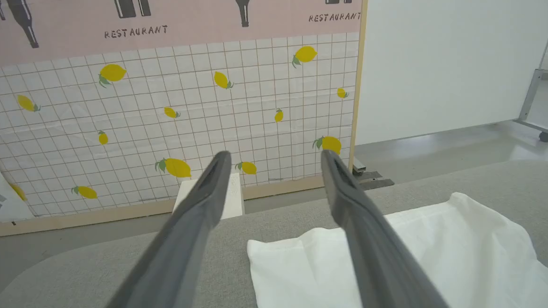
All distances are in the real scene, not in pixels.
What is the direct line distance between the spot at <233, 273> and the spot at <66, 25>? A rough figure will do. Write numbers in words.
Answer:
seventy-seven centimetres
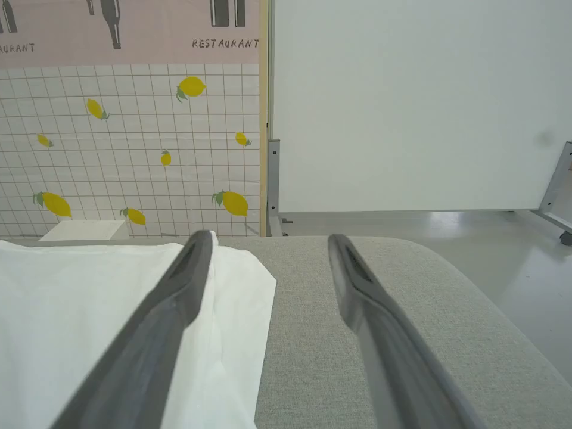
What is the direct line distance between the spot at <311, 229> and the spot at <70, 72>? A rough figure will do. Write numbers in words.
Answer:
ninety-five centimetres
